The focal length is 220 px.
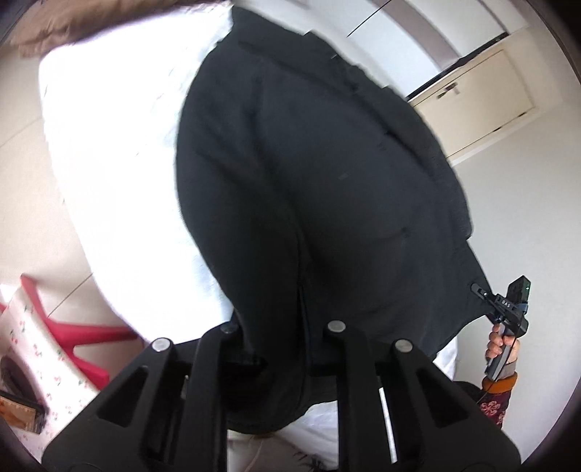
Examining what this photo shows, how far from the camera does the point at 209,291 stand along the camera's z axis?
12.6cm

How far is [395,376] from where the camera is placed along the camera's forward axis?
59 mm

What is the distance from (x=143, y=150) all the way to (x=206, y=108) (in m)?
0.065

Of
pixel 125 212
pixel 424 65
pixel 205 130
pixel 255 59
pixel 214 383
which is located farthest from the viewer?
pixel 424 65

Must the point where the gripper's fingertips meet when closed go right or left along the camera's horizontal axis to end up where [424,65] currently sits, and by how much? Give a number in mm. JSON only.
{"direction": "right", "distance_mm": 1398}

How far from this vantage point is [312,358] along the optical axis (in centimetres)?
7.0

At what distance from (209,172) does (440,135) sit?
312.9cm

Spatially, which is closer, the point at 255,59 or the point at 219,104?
the point at 219,104

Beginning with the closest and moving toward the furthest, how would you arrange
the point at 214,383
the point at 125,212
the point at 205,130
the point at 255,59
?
the point at 214,383, the point at 125,212, the point at 205,130, the point at 255,59

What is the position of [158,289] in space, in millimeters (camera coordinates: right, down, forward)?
(-73, 35, 115)

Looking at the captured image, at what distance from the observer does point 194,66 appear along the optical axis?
0.179 m

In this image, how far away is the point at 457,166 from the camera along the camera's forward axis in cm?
215.4

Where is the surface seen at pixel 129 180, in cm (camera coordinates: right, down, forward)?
(-9.8, -3.3, 11.8)

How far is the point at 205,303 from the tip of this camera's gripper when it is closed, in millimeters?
46

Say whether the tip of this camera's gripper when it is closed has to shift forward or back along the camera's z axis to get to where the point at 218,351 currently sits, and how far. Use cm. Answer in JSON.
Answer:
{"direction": "back", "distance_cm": 6.3}

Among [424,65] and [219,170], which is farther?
[424,65]

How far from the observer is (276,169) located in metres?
0.179

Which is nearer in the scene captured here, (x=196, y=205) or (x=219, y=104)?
(x=196, y=205)

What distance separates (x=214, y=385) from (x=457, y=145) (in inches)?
127.94

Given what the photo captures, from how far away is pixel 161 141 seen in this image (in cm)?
13.5

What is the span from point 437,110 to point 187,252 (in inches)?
122.80

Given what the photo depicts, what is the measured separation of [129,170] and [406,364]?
17.7 cm

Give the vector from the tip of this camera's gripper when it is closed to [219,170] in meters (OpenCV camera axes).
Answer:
(-0.041, -0.075, 0.009)

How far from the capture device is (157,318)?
0.113 metres

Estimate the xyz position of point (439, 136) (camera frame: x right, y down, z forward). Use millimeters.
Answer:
(2026, -1225, 2156)

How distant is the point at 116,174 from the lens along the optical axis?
114mm

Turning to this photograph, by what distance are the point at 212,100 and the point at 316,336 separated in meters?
0.192
